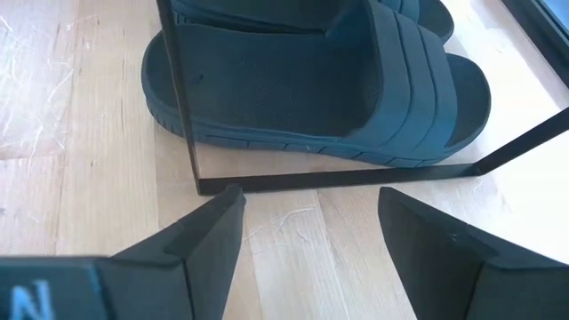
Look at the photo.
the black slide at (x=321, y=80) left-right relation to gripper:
right
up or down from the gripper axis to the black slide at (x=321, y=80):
up
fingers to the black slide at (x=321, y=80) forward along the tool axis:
118 millimeters
